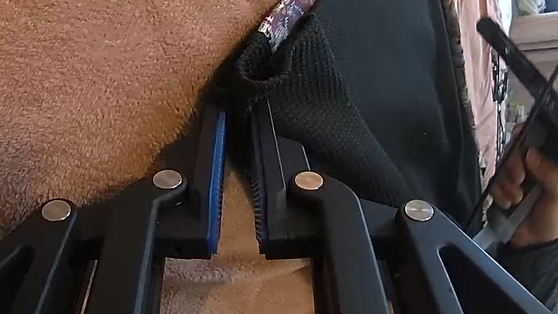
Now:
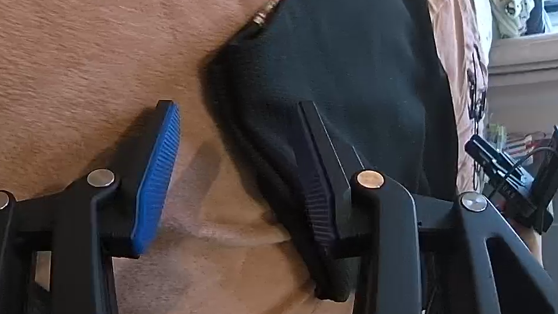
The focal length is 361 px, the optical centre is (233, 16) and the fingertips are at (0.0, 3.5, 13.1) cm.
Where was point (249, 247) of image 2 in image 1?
[263, 279]
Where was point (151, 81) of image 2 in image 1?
[137, 111]
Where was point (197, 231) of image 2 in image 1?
[202, 276]
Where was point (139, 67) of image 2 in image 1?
[117, 96]
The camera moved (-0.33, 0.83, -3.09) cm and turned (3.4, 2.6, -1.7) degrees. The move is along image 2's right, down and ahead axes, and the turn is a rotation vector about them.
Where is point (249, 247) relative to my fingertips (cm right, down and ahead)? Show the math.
Match in image 1: (263, 279)
Lens distortion: too large to triangulate
Depth by eye ≈ 14.8 cm
Right of the camera ≈ 0.8 cm
Down from the camera ≈ 11.2 cm
From the fingertips = (right, down, depth) - fingertips = (0.8, 11.2, 14.8) - (0.0, 3.5, 13.1) = (0.8, 7.7, 1.7) cm
Would closing now pinch that exact spot? no
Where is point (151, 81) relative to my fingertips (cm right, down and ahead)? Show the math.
Match in image 1: (137, 111)
Lens distortion: small
With the camera's turn undone = (137, 111) rotated by (-3.4, -2.6, 1.7) degrees = (114, 133)
Parallax in y = 133 - 81 = 52 px
Pixels from centre = 133 - 16 = 117 px
Depth = (focal length × move down - pixels from centre × move ahead) / parallax = (361 × 0.83 - 117 × (-3.09)) / 52 = (299.63 - (-361.53)) / 52 = 661.16 / 52 = 12.7 cm
Right of the camera ≈ -3.0 cm
Down from the camera ≈ 2.4 cm
From the fingertips = (right, down, depth) - fingertips = (-3.0, 2.4, 12.7) - (0.0, 3.5, 13.1) = (-3.0, -1.1, -0.4) cm
Would closing now pinch that exact spot? maybe
